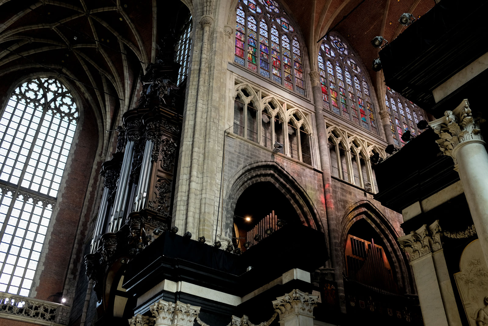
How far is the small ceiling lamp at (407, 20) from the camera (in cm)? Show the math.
Edge pixels: (400, 24), (411, 14)
Real size ≈ 23.4 cm
Apparent size = √((411 − 400)² + (24 − 14)²) = 15 px
Focal length ≈ 440 px
Distance from the camera = focal length × real size ÷ apparent size = 440 × 23.4 ÷ 15 = 686.4 cm
